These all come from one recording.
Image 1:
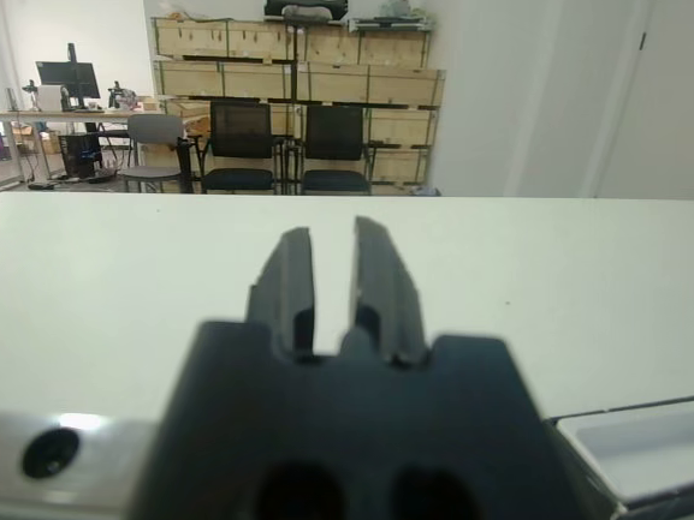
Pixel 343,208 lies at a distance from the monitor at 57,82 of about 337 cm.
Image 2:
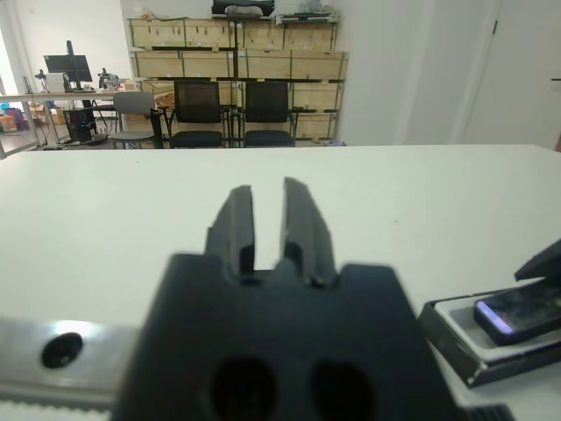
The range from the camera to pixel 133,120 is 240 cm.
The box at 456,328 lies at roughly 16 cm from the camera.
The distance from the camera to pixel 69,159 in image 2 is 57 cm.
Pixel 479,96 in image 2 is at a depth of 173 cm.
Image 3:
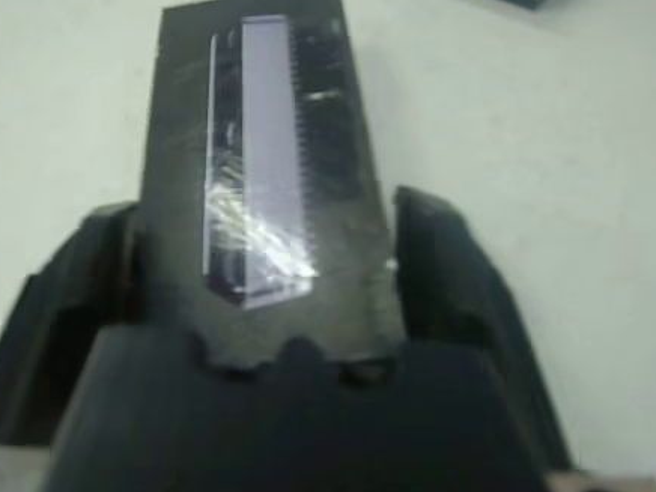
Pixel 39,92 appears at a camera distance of 15 cm.
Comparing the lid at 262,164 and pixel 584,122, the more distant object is pixel 584,122.
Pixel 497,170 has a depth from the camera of 13 cm.
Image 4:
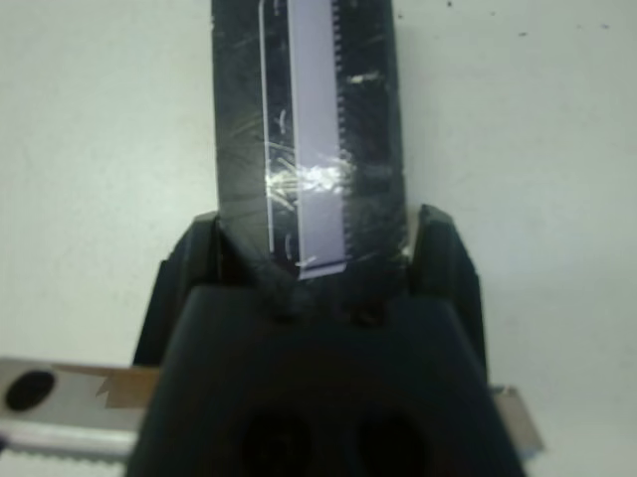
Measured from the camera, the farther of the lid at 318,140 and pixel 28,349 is pixel 28,349.
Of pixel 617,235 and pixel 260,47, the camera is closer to pixel 260,47.
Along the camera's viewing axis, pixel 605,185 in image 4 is 12 cm out.
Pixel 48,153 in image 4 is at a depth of 13 cm.
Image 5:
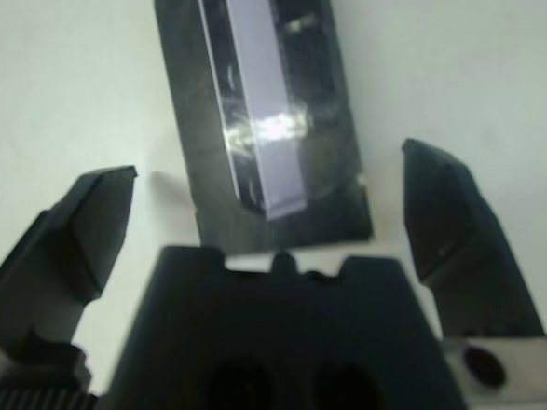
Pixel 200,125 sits 9 cm from the camera.
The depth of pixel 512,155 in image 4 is 12 cm.
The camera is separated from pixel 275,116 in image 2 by 234 cm.
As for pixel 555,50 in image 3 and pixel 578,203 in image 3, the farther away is pixel 555,50 in image 3.
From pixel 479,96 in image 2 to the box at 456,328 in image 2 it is 223 cm.
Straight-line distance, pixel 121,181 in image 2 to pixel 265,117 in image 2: 209 cm.
